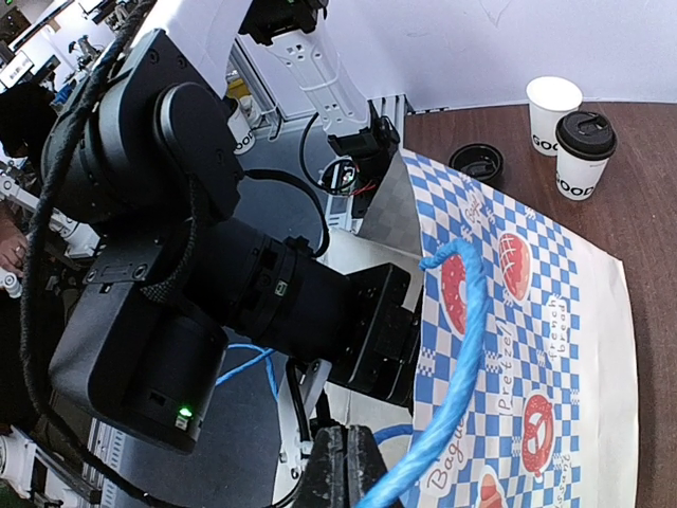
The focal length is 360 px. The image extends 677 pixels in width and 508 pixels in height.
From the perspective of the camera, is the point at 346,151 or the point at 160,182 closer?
the point at 160,182

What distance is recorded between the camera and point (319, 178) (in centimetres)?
65.1

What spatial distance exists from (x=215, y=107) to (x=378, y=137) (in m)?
0.41

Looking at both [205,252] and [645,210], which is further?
[645,210]

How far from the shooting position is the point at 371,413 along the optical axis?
16.40 inches

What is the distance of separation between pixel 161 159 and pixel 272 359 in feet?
1.41

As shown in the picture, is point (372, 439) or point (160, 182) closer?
point (372, 439)

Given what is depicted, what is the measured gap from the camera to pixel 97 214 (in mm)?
128

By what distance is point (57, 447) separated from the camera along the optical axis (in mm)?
549

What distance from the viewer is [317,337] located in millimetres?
181

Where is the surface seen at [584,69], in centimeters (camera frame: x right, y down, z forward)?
(47.7, -36.1, 53.7)

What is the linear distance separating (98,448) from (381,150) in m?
0.76

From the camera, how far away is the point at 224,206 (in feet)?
0.46

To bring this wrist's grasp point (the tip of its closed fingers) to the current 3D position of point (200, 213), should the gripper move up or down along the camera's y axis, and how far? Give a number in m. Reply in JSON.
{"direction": "up", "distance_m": 0.069}

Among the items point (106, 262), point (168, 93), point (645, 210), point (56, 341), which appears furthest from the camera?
point (56, 341)

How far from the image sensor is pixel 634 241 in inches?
15.68

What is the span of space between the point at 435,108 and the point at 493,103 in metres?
0.13

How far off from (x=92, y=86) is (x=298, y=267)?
130 mm

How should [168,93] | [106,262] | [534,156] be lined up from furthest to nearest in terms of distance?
[534,156] > [106,262] > [168,93]

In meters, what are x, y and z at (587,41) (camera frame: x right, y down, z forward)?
(0.460, -0.396, 0.487)

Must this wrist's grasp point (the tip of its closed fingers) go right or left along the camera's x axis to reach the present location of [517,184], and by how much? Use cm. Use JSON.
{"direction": "right", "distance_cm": 27.0}

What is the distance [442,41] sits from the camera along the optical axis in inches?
22.79

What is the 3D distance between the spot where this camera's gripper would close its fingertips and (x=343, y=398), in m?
0.37

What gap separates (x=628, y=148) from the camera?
0.47 meters

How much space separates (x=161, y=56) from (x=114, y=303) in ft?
0.32

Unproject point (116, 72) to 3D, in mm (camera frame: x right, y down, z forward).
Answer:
(-94, -74, 115)

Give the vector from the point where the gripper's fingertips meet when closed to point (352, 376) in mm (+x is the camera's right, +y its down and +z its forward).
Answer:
(3, 4, 70)
